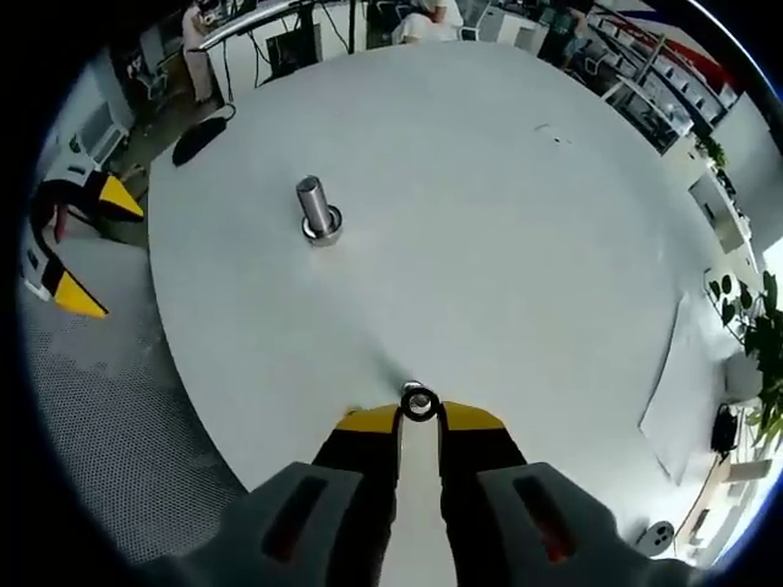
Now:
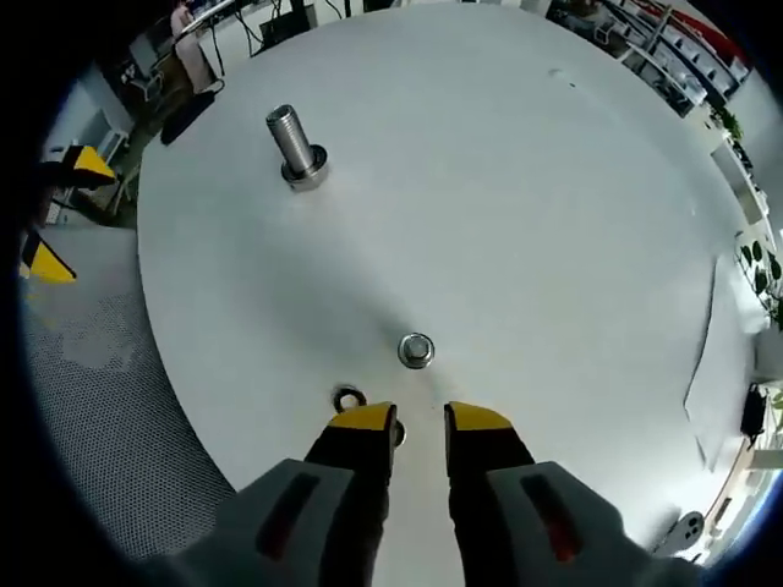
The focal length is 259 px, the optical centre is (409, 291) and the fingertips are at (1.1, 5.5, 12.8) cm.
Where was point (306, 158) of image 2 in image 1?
[325, 220]
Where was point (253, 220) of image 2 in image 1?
[273, 266]
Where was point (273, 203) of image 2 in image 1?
[289, 252]
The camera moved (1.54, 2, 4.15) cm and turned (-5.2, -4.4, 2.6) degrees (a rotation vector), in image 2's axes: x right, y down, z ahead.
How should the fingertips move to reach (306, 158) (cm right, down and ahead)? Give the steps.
Same point in image 1: (325, 220)
Lens distortion: too large to triangulate
Depth by eye: about 15.1 cm
Right of the camera: about -7.1 cm
Down from the camera: about -9.2 cm
Offset = (right, down, depth) - fingertips = (-7.1, -9.2, 15.1) - (1.1, 5.5, 12.8) = (-8.2, -14.7, 2.3) cm
Is that point where the fingertips would close? no
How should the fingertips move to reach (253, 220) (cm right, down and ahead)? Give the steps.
Same point in image 1: (273, 266)
Lens distortion: too large to triangulate
Depth by eye: about 16.9 cm
Right of the camera: about -12.1 cm
Down from the camera: about -5.5 cm
Offset = (right, down, depth) - fingertips = (-12.1, -5.5, 16.9) - (1.1, 5.5, 12.8) = (-13.2, -11.0, 4.1) cm
Is that point where the fingertips would close? no
